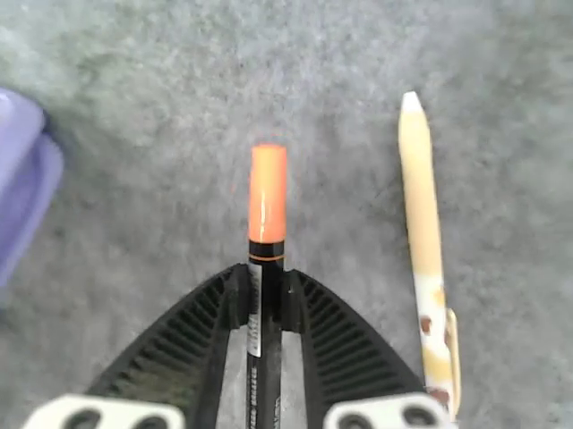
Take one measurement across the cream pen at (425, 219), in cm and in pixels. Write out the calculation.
Real span: about 12.4 cm
Edge pixels: (410, 91), (447, 406)
Span in pixels = sqrt((447 - 410)^2 + (406 - 91)^2) = 317 px
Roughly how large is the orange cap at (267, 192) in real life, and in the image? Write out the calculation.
Real span: about 2.9 cm
Edge pixels: (267, 144), (267, 243)
Span in pixels = 243 - 144 = 99 px
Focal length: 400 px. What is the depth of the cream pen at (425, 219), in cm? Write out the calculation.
Distance = focal length * real span / span in pixels = 400 * 12.4 / 317 = 15.6 cm
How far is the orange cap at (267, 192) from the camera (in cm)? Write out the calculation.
Distance = focal length * real span / span in pixels = 400 * 2.9 / 99 = 11.7 cm
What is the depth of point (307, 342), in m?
0.098
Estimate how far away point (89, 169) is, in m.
0.147
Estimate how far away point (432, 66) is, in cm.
14.6
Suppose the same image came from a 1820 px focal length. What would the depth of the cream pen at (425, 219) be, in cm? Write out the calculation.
Distance = focal length * real span / span in pixels = 1820 * 12.4 / 317 = 71.2 cm
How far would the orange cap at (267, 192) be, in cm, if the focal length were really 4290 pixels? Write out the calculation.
Distance = focal length * real span / span in pixels = 4290 * 2.9 / 99 = 125.7 cm
